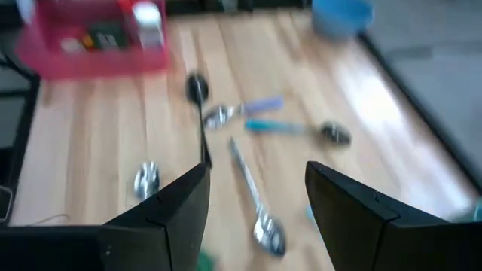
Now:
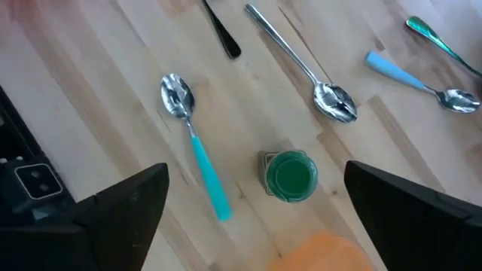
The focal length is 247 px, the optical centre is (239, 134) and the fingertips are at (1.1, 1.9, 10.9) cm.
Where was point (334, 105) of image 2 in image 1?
[266, 233]
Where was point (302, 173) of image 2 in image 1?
out of view
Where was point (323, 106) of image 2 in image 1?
[258, 234]
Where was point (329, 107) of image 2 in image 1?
[263, 236]
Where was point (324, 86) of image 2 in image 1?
[265, 217]
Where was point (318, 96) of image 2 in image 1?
[258, 225]
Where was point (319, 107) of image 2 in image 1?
[256, 235]
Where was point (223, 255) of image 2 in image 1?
out of view
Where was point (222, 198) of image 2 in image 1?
out of view
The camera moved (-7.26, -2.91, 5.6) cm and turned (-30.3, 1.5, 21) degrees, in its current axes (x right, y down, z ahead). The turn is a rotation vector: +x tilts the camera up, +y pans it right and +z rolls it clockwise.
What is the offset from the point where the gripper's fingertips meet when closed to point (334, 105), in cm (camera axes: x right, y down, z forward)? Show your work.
Match in image 1: (266, 233)
Lens distortion: small
Corrected for the turn = (266, 233) rotated by (30.3, -1.5, -21) degrees = (267, 86)
Shift in x = 267 - 334 = -67 px
Pixels from centre = 267 - 239 = 28 px
Depth = (focal length * move right - pixels from centre * move ahead) / shift = (247 * (-7.26) - 28 * 5.6) / (-67) = (-1793.22 - 156.8) / (-67) = -1950.02 / (-67) = 29.1 cm
Right of the camera = (x - centre x) * depth / focal length = (334 - 239) * 29.1 / 247 = 11.2 cm
Down from the camera = (y - centre y) * depth / focal length = (105 - 134) * 29.1 / 247 = -3.4 cm
From the fingertips = (right, down, depth) - fingertips = (11.2, -3.4, 29.1) - (1.1, 1.9, 10.9) = (10.1, -5.3, 18.2) cm
Between the fingers? no
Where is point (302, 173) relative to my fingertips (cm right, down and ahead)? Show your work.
Match in image 1: out of view, so can't triangulate
Estimated depth: about 21.0 cm
Right of the camera = (x - centre x) * depth / focal length = (302 - 239) * 21.0 / 247 = 5.4 cm
Down from the camera = (y - centre y) * depth / focal length = (173 - 134) * 21.0 / 247 = 3.3 cm
From the fingertips = (right, down, depth) - fingertips = (5.4, 3.3, 21.0) - (1.1, 1.9, 10.9) = (4.3, 1.4, 10.1) cm
Between the fingers? no
